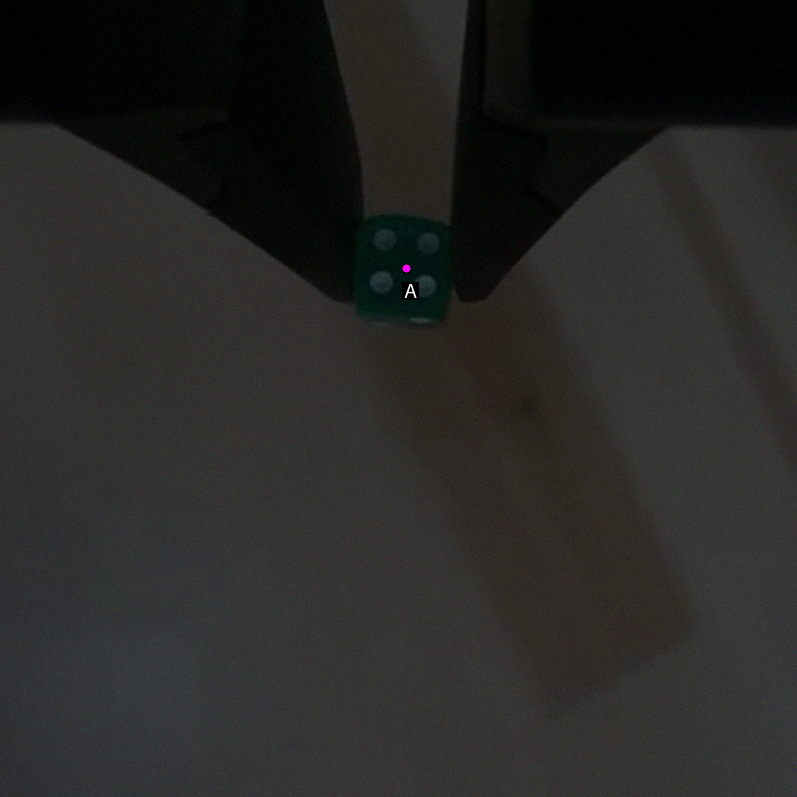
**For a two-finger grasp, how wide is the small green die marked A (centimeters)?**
Roughly 1.3 cm.

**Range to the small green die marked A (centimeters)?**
About 9.4 cm from the camera.

